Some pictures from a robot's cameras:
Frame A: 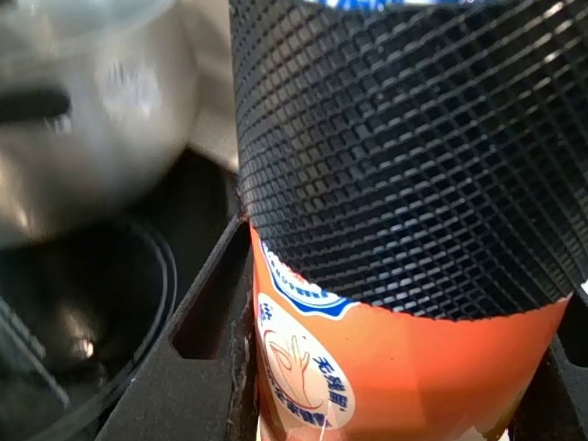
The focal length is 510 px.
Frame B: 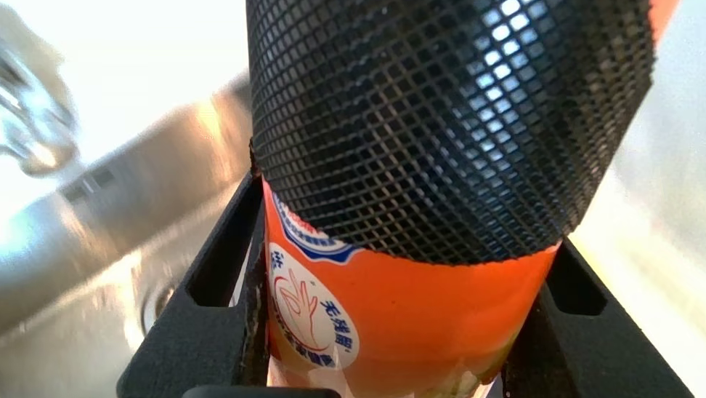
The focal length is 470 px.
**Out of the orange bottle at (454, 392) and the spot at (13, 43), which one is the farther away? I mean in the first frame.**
the spot at (13, 43)

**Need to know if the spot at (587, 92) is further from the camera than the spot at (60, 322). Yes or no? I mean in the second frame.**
no

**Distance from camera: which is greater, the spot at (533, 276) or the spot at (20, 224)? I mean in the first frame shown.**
the spot at (20, 224)

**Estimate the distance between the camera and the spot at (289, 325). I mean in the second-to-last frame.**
7.8 cm

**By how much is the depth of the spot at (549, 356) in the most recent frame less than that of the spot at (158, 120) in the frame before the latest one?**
27.1 cm

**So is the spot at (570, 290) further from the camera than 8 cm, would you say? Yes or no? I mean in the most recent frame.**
yes

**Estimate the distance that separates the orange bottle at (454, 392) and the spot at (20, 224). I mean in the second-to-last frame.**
32.2 cm

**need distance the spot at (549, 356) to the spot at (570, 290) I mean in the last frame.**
2.0 cm

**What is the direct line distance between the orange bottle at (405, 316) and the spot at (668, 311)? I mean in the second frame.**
45.9 cm

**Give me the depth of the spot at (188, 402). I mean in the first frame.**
7.8 cm

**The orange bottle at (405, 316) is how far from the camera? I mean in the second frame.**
7.6 cm

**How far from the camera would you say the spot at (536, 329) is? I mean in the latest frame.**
9.1 cm

